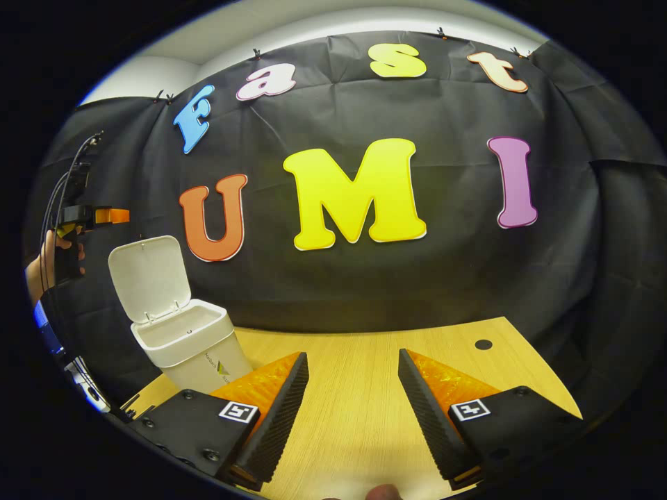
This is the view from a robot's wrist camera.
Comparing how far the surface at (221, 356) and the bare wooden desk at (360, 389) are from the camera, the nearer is the surface at (221, 356).
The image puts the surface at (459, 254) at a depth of 54.7 cm.
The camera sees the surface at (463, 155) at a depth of 48.1 cm.
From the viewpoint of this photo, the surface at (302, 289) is 66.1 cm away.
